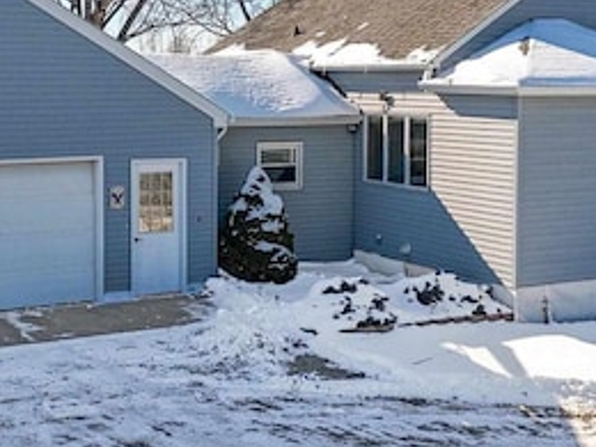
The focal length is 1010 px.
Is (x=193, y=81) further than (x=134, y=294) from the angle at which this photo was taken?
Yes

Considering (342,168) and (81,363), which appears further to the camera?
(342,168)

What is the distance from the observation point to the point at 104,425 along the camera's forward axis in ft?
28.9

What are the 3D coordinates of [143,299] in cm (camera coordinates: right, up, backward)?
(-205, -99, -1346)

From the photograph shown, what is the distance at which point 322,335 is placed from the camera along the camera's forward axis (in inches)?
470

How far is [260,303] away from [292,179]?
353 centimetres

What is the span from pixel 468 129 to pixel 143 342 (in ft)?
18.0

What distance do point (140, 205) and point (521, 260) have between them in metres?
5.09

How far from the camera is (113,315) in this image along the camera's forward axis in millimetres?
12596

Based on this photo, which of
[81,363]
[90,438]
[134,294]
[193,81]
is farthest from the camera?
[193,81]

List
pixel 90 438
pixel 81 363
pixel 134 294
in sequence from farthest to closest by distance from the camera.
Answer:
1. pixel 134 294
2. pixel 81 363
3. pixel 90 438

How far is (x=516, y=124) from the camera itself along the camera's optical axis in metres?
12.9

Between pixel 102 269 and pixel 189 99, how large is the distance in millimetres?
2559

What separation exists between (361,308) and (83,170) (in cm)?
402

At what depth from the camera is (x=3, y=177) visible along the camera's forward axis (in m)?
12.6

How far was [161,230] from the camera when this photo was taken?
45.2 ft

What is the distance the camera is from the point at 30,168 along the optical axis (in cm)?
1278

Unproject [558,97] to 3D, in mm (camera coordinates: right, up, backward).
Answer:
(3385, 1646, -13037)

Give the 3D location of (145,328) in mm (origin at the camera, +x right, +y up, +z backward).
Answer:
(-1802, -1234, -12005)

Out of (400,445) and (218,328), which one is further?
(218,328)

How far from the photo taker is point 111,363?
10657 mm

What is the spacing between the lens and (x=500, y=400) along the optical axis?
33.2ft

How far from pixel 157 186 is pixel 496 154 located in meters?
4.59
